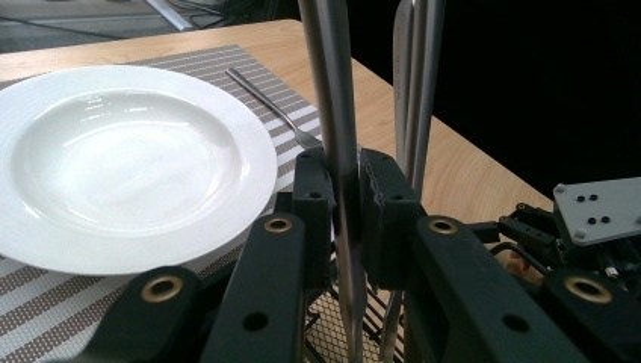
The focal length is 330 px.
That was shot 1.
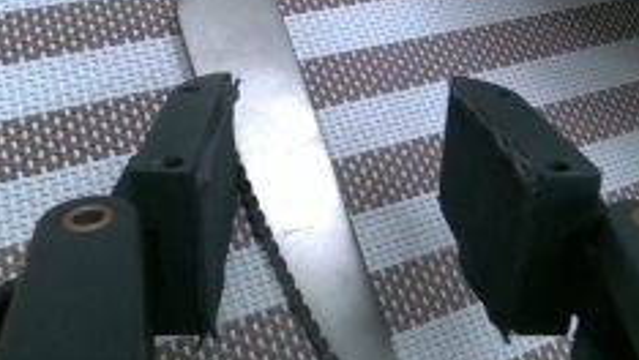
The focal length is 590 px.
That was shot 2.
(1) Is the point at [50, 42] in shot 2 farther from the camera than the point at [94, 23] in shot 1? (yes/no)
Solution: no
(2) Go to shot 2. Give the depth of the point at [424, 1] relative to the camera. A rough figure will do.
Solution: 14 cm
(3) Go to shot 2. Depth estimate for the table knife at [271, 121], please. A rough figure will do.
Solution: 11 cm
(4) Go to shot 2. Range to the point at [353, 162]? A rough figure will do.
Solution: 12 cm
